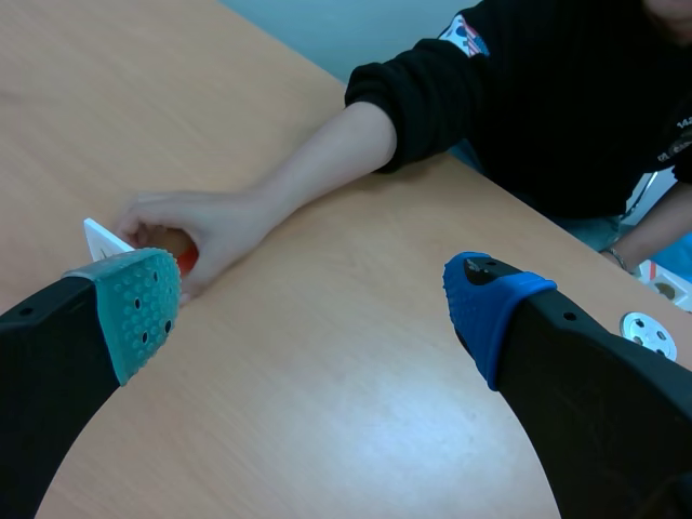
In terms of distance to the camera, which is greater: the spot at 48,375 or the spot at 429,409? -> spot at 429,409
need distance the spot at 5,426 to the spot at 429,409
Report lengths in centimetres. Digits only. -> 37.5
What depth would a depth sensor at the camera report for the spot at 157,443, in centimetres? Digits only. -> 33.1
